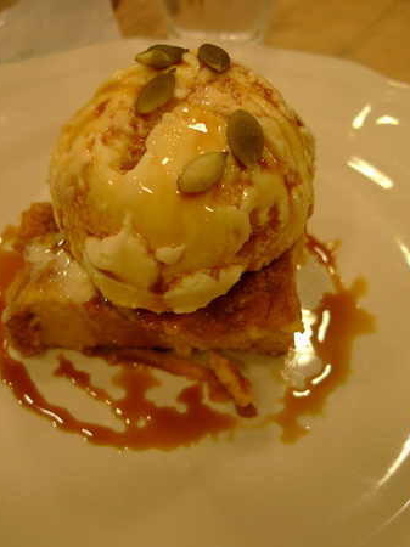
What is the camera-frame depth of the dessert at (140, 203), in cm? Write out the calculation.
Edges: (172, 45), (172, 372)
Real span across the line of sight ≈ 9.4 cm
Apparent span = 372 − 45 = 327 px
Focal length ≈ 510 px
Depth = focal length × real span ÷ apparent span = 510 × 9.4 ÷ 327 = 14.7 cm
